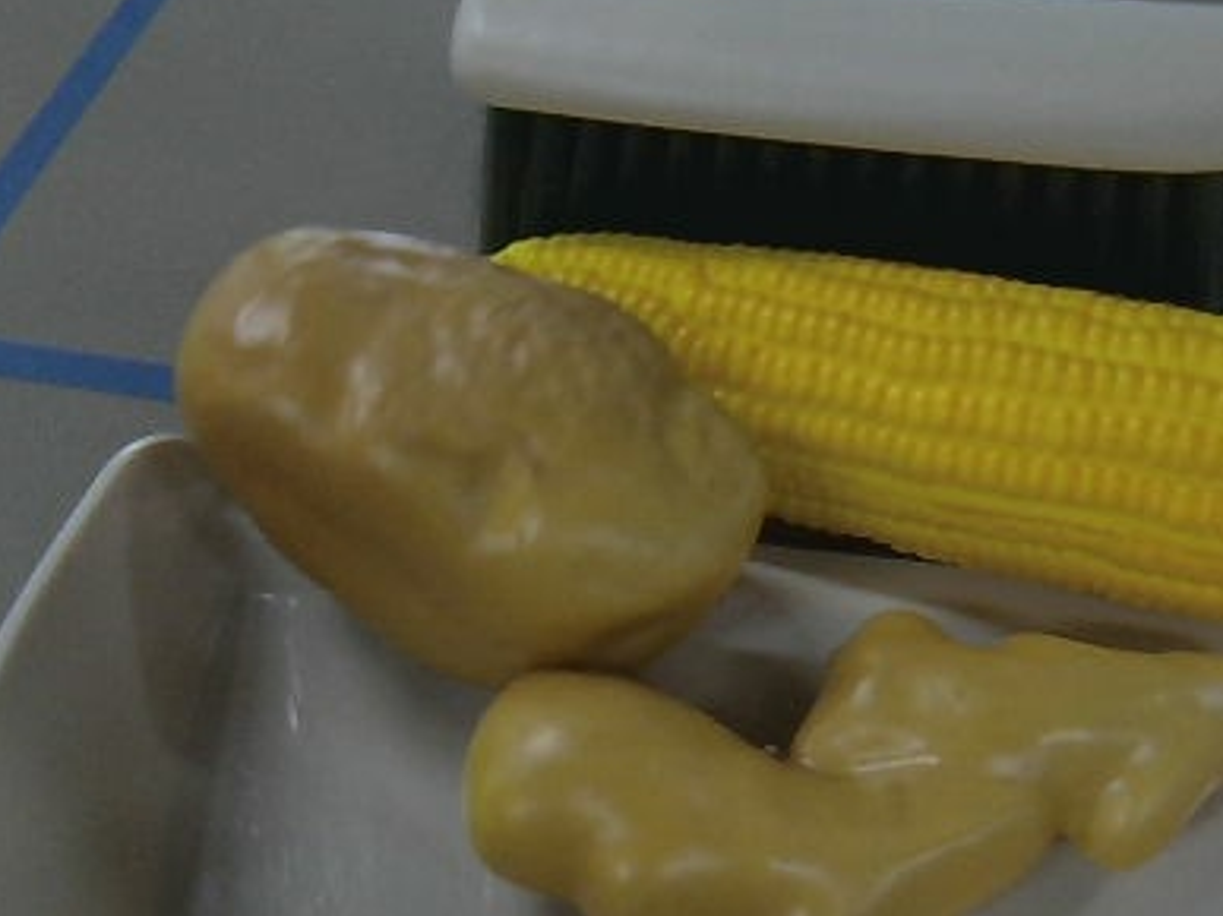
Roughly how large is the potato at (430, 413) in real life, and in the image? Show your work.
True size ≈ 8.3 cm
Opposite edges: (241, 254), (681, 624)
Size in pixels = sqrt((681 - 241)^2 + (624 - 254)^2) = 575 px
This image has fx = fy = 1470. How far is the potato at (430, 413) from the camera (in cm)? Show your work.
Depth = focal length * true size / size in pixels = 1470 * 8.3 / 575 = 21.2 cm
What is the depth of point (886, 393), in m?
0.226
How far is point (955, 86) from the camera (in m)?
0.214
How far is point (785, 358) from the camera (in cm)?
22.8
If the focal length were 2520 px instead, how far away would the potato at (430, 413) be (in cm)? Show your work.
Depth = focal length * true size / size in pixels = 2520 * 8.3 / 575 = 36.4 cm
